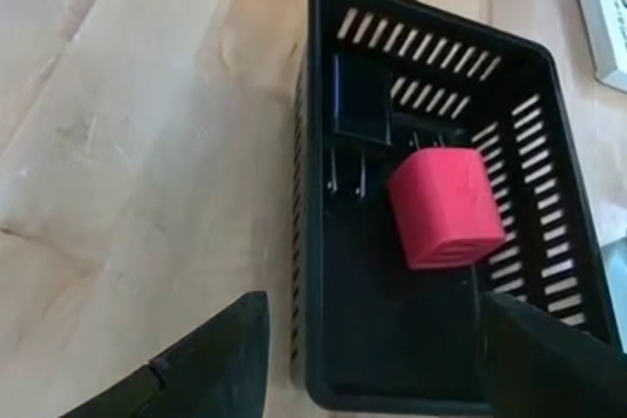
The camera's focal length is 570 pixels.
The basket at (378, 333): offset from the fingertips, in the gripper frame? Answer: right by 0.3 inches, down by 2.2 inches, forward by 3.6 inches
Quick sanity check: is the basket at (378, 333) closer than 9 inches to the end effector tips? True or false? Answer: true
